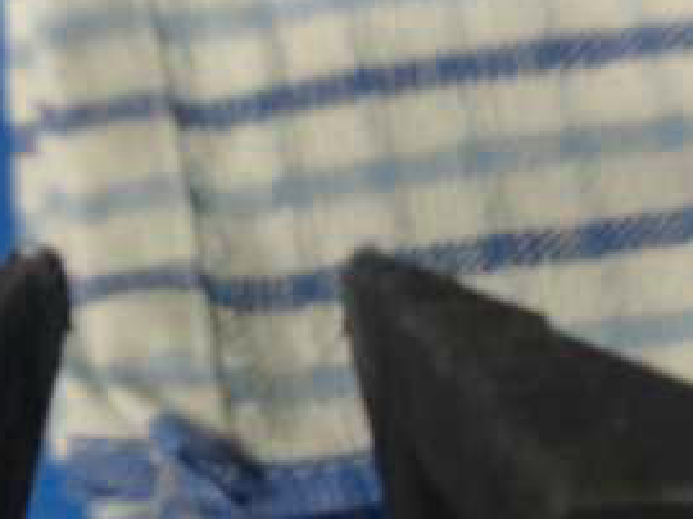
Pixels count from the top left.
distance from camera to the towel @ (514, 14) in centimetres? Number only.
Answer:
23.1
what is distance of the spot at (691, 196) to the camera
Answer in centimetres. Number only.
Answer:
22.3
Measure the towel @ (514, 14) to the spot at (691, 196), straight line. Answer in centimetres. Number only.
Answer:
3.5
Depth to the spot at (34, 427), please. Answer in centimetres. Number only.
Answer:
9.9
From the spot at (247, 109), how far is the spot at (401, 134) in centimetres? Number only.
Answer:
2.2
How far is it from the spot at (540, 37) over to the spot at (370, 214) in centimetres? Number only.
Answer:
3.4
